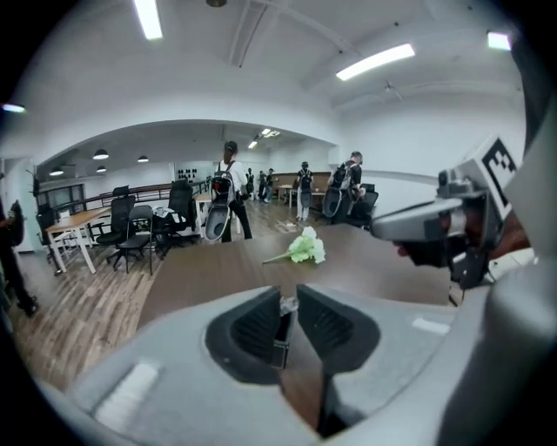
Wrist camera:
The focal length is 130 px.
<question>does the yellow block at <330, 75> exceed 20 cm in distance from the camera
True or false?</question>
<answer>I can't spot any yellow block.</answer>
